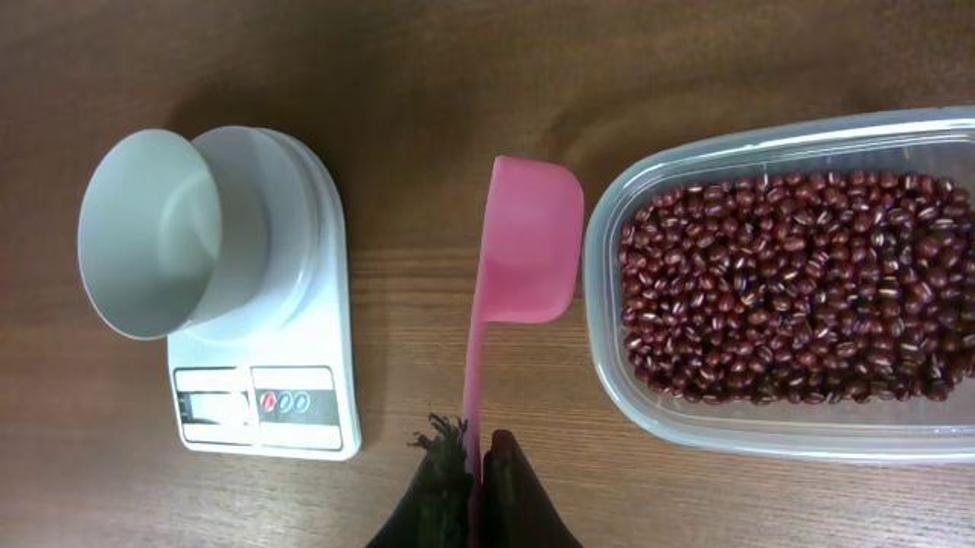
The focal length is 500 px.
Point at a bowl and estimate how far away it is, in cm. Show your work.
Position in the image: (171, 223)
Opposite edges: (79, 260), (255, 196)
Apparent span = √((255 − 79)² + (260 − 196)²) = 187 px
Real span ≈ 11.8 cm
Distance = focal length × real span / apparent span = 500 × 11.8 / 187 = 31.6 cm
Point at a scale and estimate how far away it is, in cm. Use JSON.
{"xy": [259, 360], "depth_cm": 32.8}
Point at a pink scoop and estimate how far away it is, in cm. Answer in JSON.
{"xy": [533, 213], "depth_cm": 11.7}
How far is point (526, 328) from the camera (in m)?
0.285
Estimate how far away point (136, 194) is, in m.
0.311
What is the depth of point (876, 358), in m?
0.189
